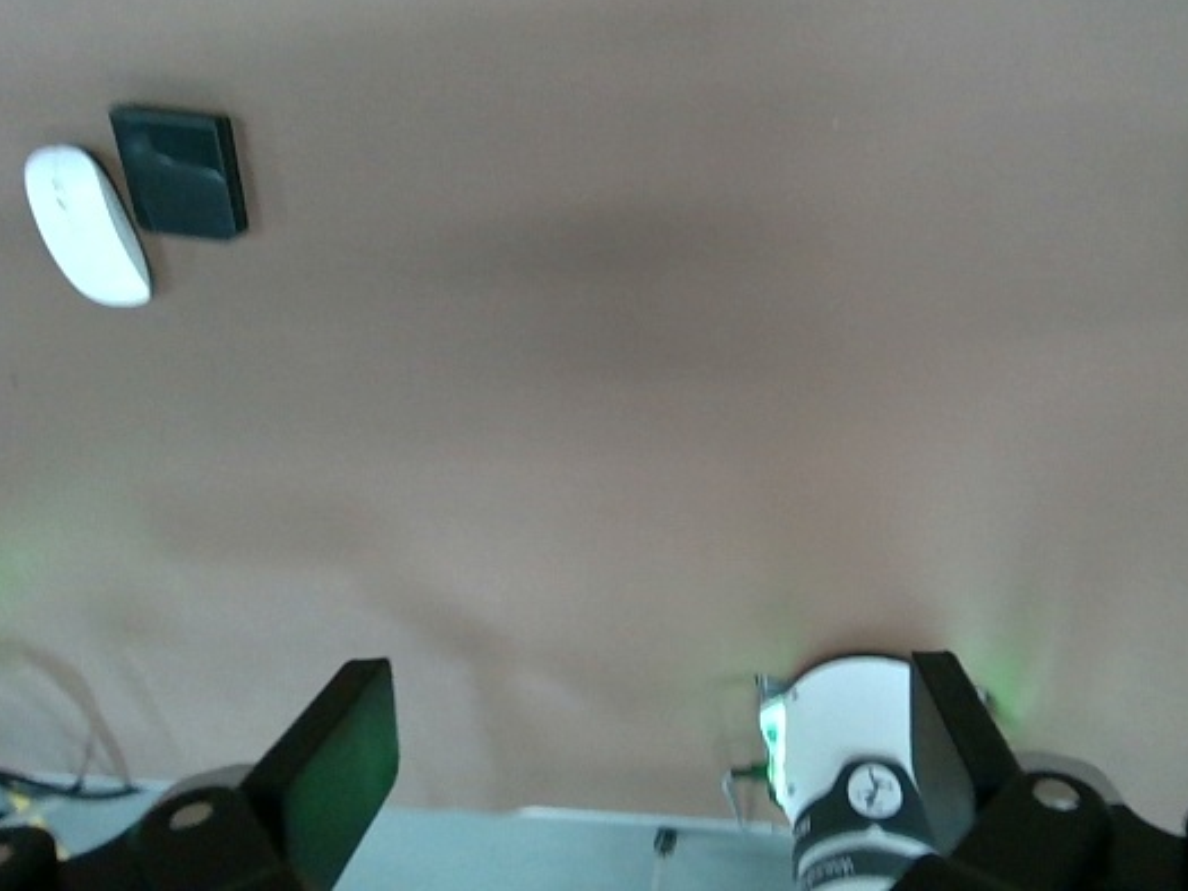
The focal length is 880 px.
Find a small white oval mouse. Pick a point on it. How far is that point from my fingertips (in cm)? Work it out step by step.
Where the fingertips would meet: pixel (653, 670), depth ≈ 16.4 cm
Small white oval mouse: pixel (89, 236), depth ≈ 59.4 cm
Ahead = object depth - fingertip depth = 59.4 - 16.4 = 43.0 cm
Right of the fingertips ≈ -41.5 cm
Down from the fingertips ≈ -13.9 cm
Distance = sqrt(ahead^2 + right^2 + down^2) = sqrt(43.0^2 + (-41.5)^2 + (-13.9)^2) = 61.4 cm
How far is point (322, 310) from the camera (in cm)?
61.8
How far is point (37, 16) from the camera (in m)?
0.540
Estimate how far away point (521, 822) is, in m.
0.893
